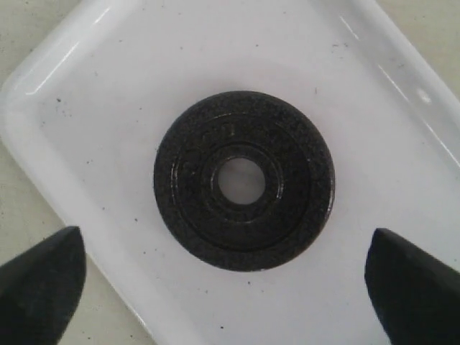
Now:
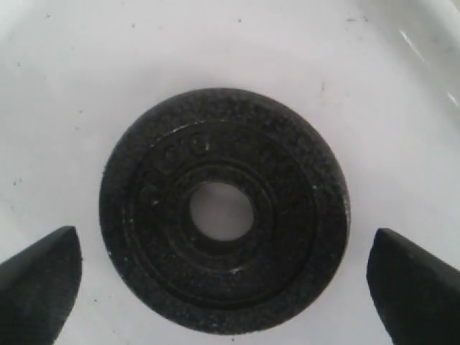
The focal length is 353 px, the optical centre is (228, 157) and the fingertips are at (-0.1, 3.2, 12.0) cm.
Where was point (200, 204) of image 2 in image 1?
[226, 177]
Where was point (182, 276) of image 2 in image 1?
[212, 227]
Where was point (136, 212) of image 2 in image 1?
[179, 180]
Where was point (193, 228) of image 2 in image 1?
[221, 193]
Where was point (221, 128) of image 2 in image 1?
[243, 118]
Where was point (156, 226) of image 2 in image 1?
[193, 190]
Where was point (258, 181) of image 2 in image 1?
[269, 156]
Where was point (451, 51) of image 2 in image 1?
[403, 67]
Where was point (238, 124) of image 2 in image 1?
[255, 116]
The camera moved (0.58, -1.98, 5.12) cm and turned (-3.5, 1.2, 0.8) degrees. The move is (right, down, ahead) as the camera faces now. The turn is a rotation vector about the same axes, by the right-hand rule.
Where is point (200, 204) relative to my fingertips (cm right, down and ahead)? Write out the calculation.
Match in image 1: (226, 177)
Lens distortion: small
Without the rotation = (226, 177) rotated by (3.5, -1.2, -0.8) degrees = (219, 155)
Parallax in y = 155 − 204 = -49 px
Pixels from centre = 155 − 157 = -2 px
Depth = (focal length × move down − pixels from centre × move ahead) / parallax = (353 × (-1.98) − (-2) × 5.12) / (-49) = (-698.94 − (-10.24)) / (-49) = -688.7 / (-49) = 14.1 cm
Right of the camera = (x − centre x) × depth / focal length = (200 − 228) × 14.1 / 353 = -1.1 cm
Down from the camera = (y − centre y) × depth / focal length = (204 − 157) × 14.1 / 353 = 1.9 cm
Offset = (right, down, depth) − fingertips = (-1.1, 1.9, 14.1) − (-0.1, 3.2, 12.0) = (-1.0, -1.3, 2.1) cm
Between the fingers? no
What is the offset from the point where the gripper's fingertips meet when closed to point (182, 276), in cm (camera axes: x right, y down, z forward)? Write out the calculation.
Match in image 1: (212, 227)
Lens distortion: small
Without the rotation = (212, 227) rotated by (3.5, -1.2, -0.8) degrees = (206, 205)
Parallax in y = 205 − 276 = -71 px
Pixels from centre = 205 − 157 = 48 px
Depth = (focal length × move down − pixels from centre × move ahead) / parallax = (353 × (-1.98) − 48 × 5.12) / (-71) = (-698.94 − 245.76) / (-71) = -944.7 / (-71) = 13.3 cm
Right of the camera = (x − centre x) × depth / focal length = (182 − 228) × 13.3 / 353 = -1.7 cm
Down from the camera = (y − centre y) × depth / focal length = (276 − 157) × 13.3 / 353 = 4.5 cm
Offset = (right, down, depth) − fingertips = (-1.7, 4.5, 13.3) − (-0.1, 3.2, 12.0) = (-1.6, 1.3, 1.3) cm
Between the fingers? maybe
